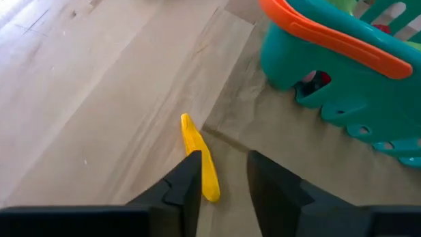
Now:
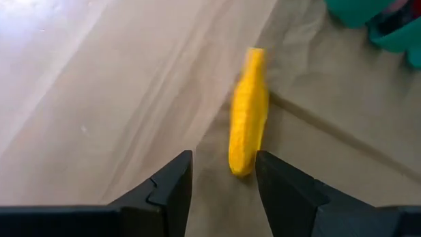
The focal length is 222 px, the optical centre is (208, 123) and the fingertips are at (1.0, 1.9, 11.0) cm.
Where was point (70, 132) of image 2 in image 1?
[74, 164]
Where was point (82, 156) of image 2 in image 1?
[83, 182]
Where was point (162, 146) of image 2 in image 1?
[145, 176]
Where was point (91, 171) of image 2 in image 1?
[89, 194]
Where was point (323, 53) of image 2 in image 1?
[265, 108]
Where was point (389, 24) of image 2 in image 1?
[308, 89]
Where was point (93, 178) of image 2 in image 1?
[91, 200]
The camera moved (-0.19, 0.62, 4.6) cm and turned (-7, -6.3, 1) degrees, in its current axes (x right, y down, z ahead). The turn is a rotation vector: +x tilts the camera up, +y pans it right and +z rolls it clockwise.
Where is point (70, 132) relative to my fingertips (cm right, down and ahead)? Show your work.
Match in image 1: (74, 164)
Lens distortion: small
Without the rotation = (74, 164) rotated by (7, 6.3, -1) degrees = (107, 137)
Parallax in x = 107 - 70 = 37 px
Pixels from centre = 107 - 208 = -101 px
Depth = (focal length · move right - pixels from centre · move ahead) / parallax = (222 · (-0.19) - (-101) · 4.6) / 37 = (-42.18 - (-464.6)) / 37 = 422.42 / 37 = 11.4 cm
Right of the camera = (x - centre x) · depth / focal length = (70 - 208) · 11.4 / 222 = -7.1 cm
Down from the camera = (y - centre y) · depth / focal length = (132 - 123) · 11.4 / 222 = 0.5 cm
Offset = (right, down, depth) - fingertips = (-7.1, 0.5, 11.4) - (1.0, 1.9, 11.0) = (-8.1, -1.4, 0.4) cm
Between the fingers? no
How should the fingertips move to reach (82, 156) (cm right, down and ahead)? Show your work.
Match in image 1: (83, 182)
Lens distortion: small
Without the rotation = (83, 182) rotated by (7, 6.3, -1) degrees = (117, 153)
Parallax in x = 117 - 82 = 35 px
Pixels from centre = 117 - 208 = -91 px
Depth = (focal length · move right - pixels from centre · move ahead) / parallax = (222 · (-0.19) - (-91) · 4.6) / 35 = (-42.18 - (-418.6)) / 35 = 376.42 / 35 = 10.8 cm
Right of the camera = (x - centre x) · depth / focal length = (82 - 208) · 10.8 / 222 = -6.1 cm
Down from the camera = (y - centre y) · depth / focal length = (156 - 123) · 10.8 / 222 = 1.6 cm
Offset = (right, down, depth) - fingertips = (-6.1, 1.6, 10.8) - (1.0, 1.9, 11.0) = (-7.1, -0.3, -0.2) cm
Between the fingers? no
